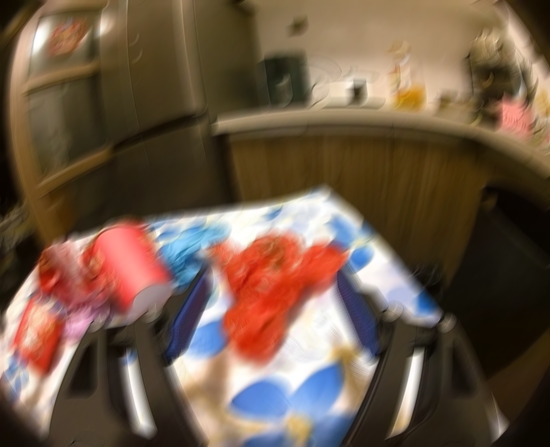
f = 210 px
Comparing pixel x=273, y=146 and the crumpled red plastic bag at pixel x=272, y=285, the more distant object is pixel x=273, y=146.
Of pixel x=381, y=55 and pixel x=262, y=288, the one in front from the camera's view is pixel x=262, y=288.
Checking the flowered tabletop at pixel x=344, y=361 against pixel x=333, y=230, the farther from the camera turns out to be pixel x=333, y=230.
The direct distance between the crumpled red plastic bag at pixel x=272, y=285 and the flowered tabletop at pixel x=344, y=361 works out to 80 mm.
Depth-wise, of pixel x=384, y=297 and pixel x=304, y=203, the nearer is pixel x=384, y=297.
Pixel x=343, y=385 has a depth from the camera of 102 mm.
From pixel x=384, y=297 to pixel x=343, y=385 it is 97 mm.
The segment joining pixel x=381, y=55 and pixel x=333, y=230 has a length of 1162 mm.
